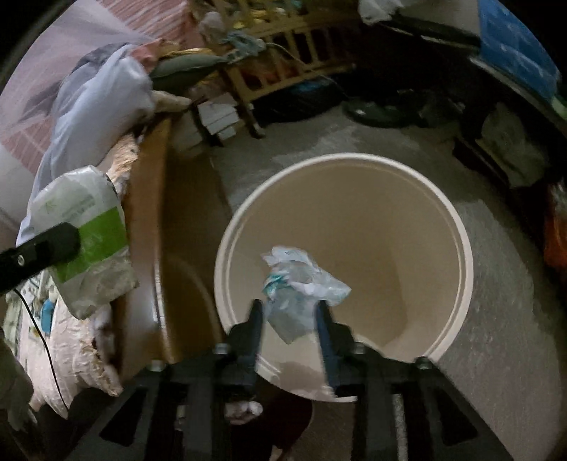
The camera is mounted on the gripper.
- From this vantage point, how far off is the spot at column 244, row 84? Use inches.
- 28.6 in
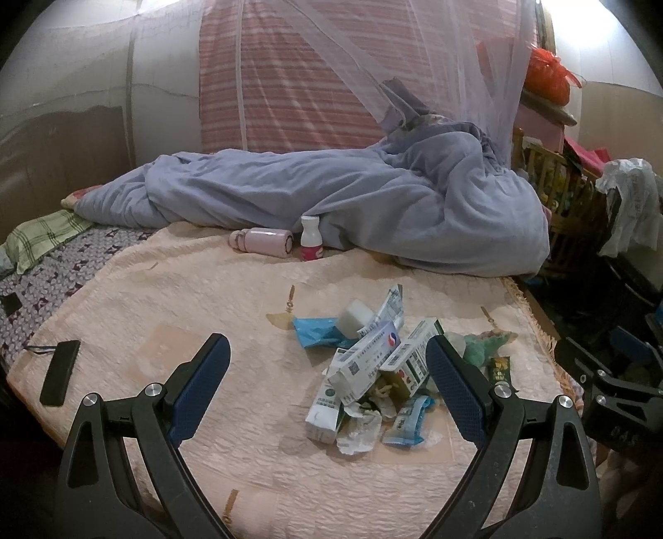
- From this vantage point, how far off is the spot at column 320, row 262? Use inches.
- 21.0 in
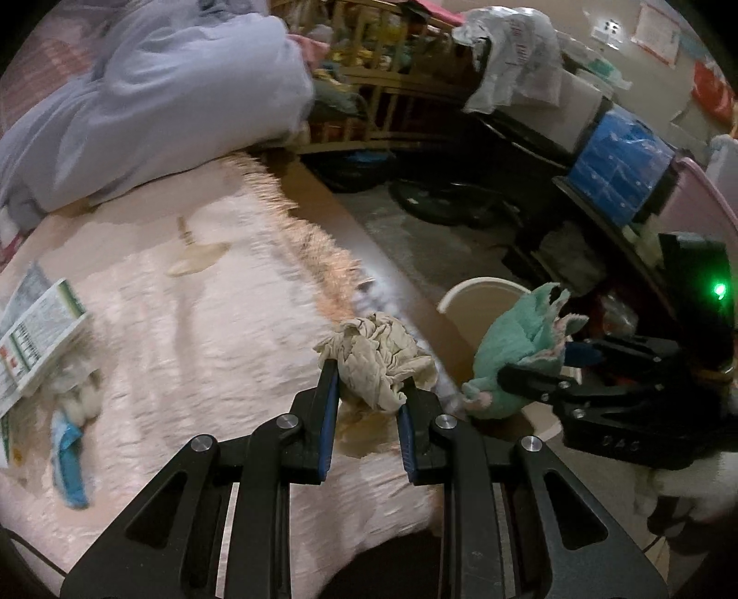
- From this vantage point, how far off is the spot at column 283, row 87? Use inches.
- 10.5 in
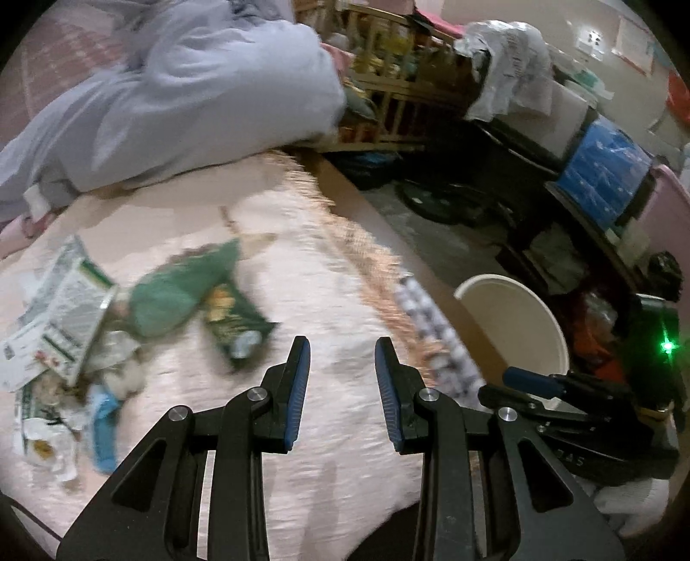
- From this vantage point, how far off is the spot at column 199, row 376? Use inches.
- 7.0 in
